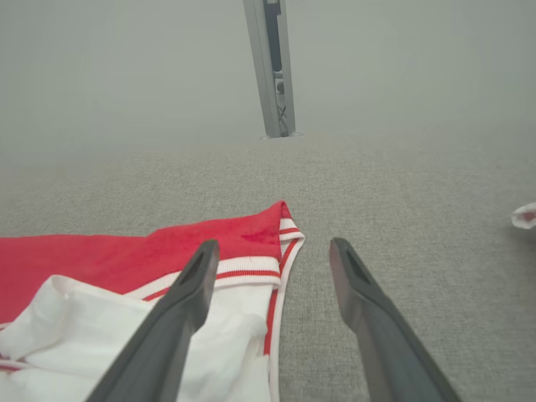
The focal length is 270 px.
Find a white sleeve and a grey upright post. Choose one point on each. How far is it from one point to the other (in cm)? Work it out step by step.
White sleeve: at (98, 335), depth: about 12.8 cm
Grey upright post: at (268, 70), depth: about 56.1 cm
Difference in the image plane: about 37.1 cm
Depth difference = 56.1 - 12.8 = 43.3 cm
Straight-line distance = sqrt(difference in the image plane^2 + depth difference^2) = sqrt(37.1^2 + 43.3^2) = 57.0 cm
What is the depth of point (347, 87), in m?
0.567
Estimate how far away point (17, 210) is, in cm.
28.4
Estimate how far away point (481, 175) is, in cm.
22.7
